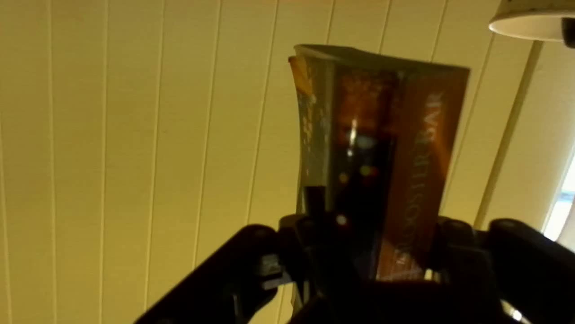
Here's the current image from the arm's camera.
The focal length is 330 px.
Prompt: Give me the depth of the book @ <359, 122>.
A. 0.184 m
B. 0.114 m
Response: B

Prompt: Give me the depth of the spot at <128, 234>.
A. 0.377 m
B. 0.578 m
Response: B

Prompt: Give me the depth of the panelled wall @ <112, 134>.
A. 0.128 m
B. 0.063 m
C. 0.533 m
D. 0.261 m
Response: C

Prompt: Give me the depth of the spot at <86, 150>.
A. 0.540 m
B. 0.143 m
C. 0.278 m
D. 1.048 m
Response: A

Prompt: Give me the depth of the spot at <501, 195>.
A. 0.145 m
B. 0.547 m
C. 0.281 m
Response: B

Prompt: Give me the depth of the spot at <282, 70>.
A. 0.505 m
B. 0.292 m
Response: A

